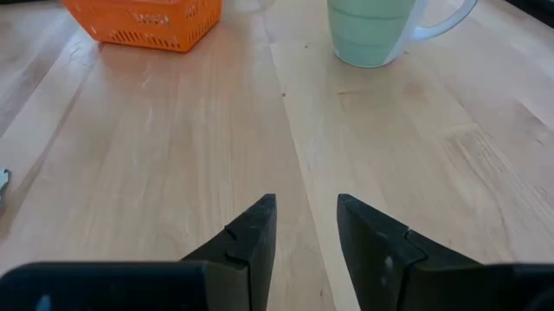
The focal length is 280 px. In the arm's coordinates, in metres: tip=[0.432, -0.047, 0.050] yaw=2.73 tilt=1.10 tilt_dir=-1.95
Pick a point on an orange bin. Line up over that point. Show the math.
Orange bin: pixel (158, 24)
Where the gripper would land: (304, 261)
Offset right in the picture ≈ -0.130 m
Offset up in the picture ≈ 0.220 m
Picture right, in the arm's axes = (cos(yaw), sin(yaw)) = (cos(2.73), sin(2.73)) = (-0.916, 0.400)
Picture up, in the arm's axes = (-sin(yaw), cos(yaw)) = (-0.400, -0.916)
Move = offset right · picture right + offset up · picture up = -0.130 · (-0.916, 0.400) + 0.220 · (-0.400, -0.916) = (0.031, -0.254) m
Target = tip + move = (0.432, -0.047) + (0.031, -0.254) = (0.463, -0.301) m
Distance to move = √(0.031² + (-0.254)²) = 0.256 m
Lined up before moving (within 0.02 m)? 0.256 ≥ 0.02, so no
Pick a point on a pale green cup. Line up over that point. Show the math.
Pale green cup: pixel (374, 24)
Where the gripper would land: (304, 261)
Offset right in the picture ≈ 0.066 m
Offset up in the picture ≈ 0.169 m
Picture right, in the arm's axes = (cos(yaw), sin(yaw)) = (cos(2.73), sin(2.73)) = (-0.916, 0.400)
Picture up, in the arm's axes = (-sin(yaw), cos(yaw)) = (-0.400, -0.916)
Move = offset right · picture right + offset up · picture up = 0.066 · (-0.916, 0.400) + 0.169 · (-0.400, -0.916) = (-0.128, -0.128) m
Target = tip + move = (0.432, -0.047) + (-0.128, -0.128) = (0.304, -0.175) m
Distance to move = √((-0.128)² + (-0.128)²) = 0.181 m
Lined up before moving (within 0.02 m)? 0.181 ≥ 0.02, so no
